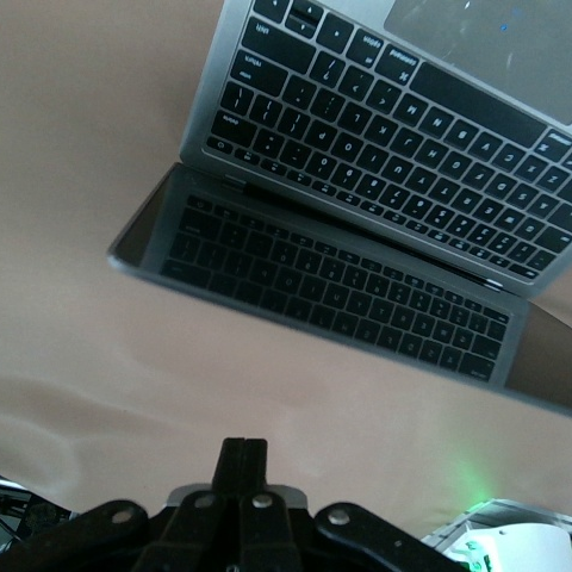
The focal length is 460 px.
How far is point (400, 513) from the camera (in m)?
0.626
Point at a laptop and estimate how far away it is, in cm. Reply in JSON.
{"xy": [400, 166], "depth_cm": 30.3}
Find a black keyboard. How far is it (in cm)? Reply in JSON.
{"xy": [331, 107], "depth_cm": 28.0}
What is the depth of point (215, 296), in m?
0.286
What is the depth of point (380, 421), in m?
0.493
